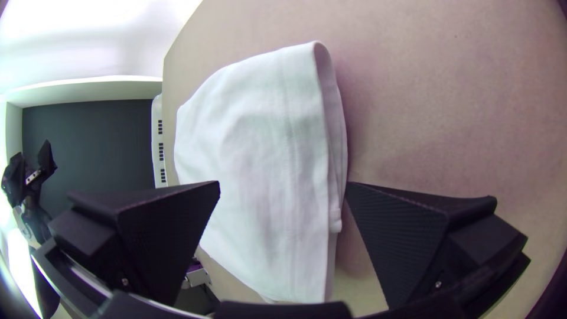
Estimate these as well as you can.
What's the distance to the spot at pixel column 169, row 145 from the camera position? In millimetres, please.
Approx. 535 mm.

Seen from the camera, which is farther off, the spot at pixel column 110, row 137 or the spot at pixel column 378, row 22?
The spot at pixel column 110, row 137.

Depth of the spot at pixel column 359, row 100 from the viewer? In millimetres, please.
Approx. 122 mm.

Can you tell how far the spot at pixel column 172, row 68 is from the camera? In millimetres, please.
Approx. 488 mm.

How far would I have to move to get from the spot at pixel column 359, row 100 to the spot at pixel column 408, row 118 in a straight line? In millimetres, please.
Approx. 34 mm.

